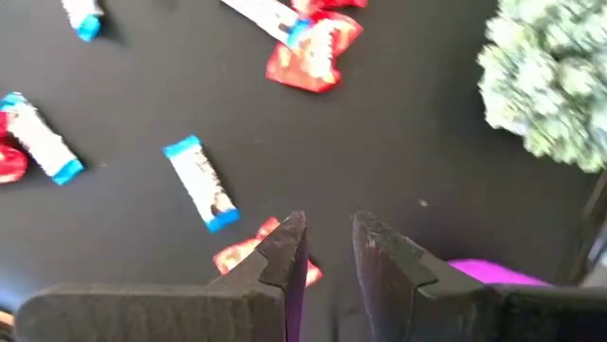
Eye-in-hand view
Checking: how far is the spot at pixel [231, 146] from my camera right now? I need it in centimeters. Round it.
31 cm
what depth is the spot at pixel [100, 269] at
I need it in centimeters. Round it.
31 cm
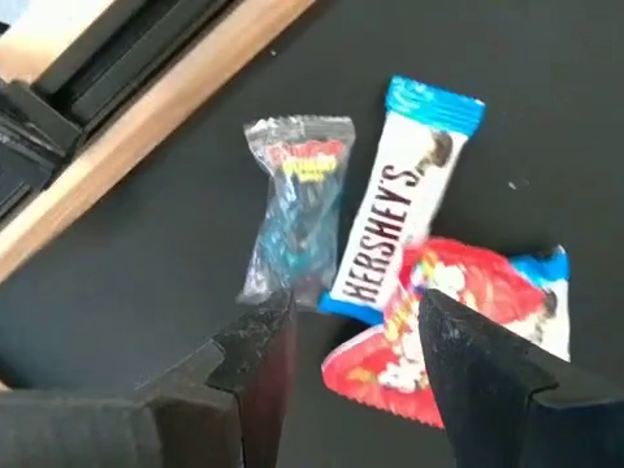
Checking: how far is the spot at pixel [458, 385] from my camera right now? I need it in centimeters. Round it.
8 cm
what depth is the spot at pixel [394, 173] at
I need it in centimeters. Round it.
15 cm
